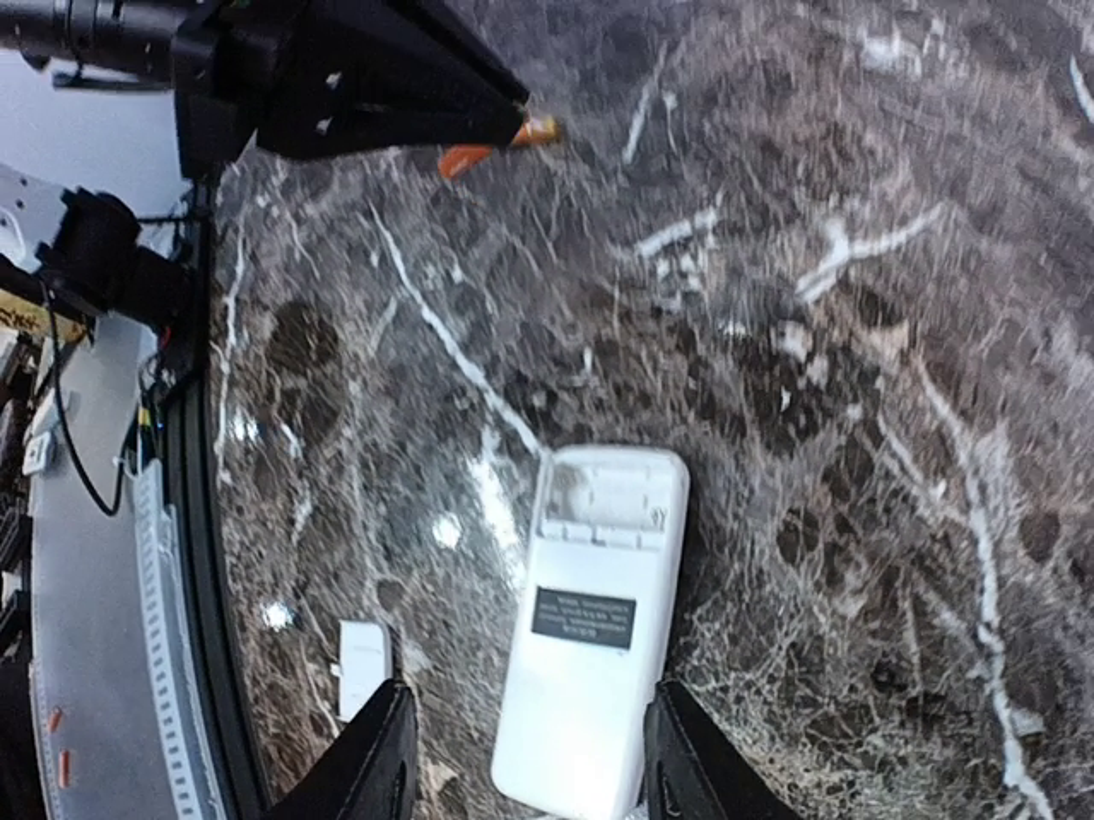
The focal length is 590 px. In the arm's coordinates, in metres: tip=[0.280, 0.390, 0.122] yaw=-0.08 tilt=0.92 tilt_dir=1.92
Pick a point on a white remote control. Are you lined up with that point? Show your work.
White remote control: at (587, 661)
Going straight down, the gripper lands at: (685, 663)
Gap right in the image ≈ -0.029 m
Gap up in the image ≈ 0.003 m
Image right, in the arm's axes = (cos(yaw), sin(yaw)) = (cos(-0.08), sin(-0.08)) = (0.997, -0.080)
Image up, in the arm's axes = (-sin(yaw), cos(yaw)) = (0.080, 0.997)
Move = gap right × image right + gap up × image up = -0.029 × (0.997, -0.080) + 0.003 × (0.080, 0.997) = (-0.029, 0.005) m
New position = tip + move = (0.280, 0.390) + (-0.029, 0.005) = (0.251, 0.395) m
Length of the move = √((-0.029)² + 0.005²) = 0.029 m
Lined up (within 0.02 m)? 0.029 ≥ 0.02, so no
